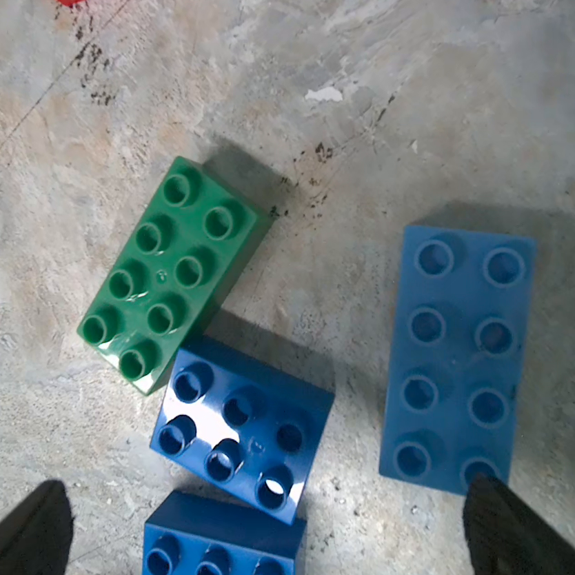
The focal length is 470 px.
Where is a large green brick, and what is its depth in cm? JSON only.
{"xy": [197, 235], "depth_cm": 14.0}
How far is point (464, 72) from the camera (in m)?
0.14
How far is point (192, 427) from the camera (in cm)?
14.0
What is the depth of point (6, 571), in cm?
7.9
